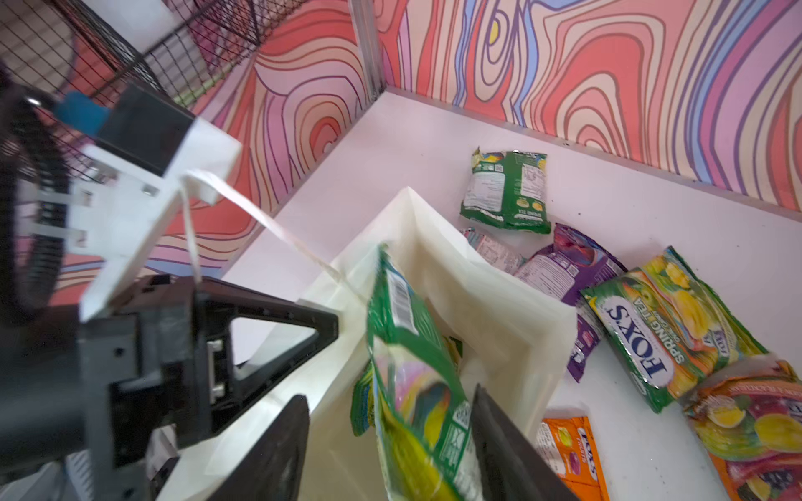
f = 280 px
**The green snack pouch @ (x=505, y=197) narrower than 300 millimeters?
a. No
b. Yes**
b

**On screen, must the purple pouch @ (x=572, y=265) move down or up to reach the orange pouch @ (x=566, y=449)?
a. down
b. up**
a

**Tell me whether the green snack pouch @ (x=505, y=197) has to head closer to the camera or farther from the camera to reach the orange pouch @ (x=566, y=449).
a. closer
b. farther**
a

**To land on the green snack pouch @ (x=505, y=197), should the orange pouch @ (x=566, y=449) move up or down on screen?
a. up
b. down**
a

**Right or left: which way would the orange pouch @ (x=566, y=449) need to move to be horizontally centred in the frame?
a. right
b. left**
b

